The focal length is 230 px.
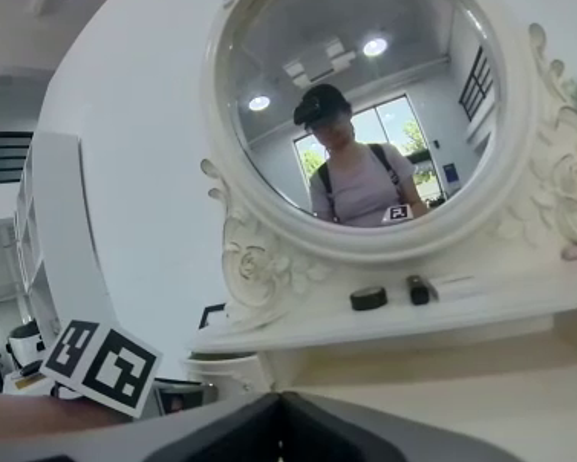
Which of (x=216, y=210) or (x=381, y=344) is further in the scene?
(x=216, y=210)

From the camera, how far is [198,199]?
21.45 inches

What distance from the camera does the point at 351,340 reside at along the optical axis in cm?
22.1

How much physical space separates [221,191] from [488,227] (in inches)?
16.97

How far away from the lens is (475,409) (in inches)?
5.61

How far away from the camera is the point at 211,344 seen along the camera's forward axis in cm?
29.9

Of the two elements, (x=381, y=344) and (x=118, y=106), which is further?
(x=118, y=106)

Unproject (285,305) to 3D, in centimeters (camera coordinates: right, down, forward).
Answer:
(-0.5, 12.9, 38.7)

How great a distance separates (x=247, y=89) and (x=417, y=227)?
0.394 meters

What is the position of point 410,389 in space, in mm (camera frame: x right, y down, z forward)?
(144, 177, 209)

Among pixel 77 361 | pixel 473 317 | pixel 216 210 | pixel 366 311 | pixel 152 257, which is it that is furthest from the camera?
pixel 152 257

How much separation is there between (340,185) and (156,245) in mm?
568

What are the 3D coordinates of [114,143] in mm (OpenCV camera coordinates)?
(-648, -356, 749)

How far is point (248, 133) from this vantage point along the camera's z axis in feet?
1.404

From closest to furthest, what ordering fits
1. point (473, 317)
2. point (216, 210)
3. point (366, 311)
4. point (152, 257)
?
point (473, 317) → point (366, 311) → point (216, 210) → point (152, 257)

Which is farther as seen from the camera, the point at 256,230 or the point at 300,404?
the point at 256,230

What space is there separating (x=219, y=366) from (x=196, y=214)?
38.3 cm

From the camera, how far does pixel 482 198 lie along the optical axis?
9.57 inches

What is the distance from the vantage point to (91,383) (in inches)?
4.69

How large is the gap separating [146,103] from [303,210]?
0.648 m

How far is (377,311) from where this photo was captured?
26.1 centimetres

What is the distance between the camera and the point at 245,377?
0.259 meters

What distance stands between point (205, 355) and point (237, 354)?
7.8 centimetres
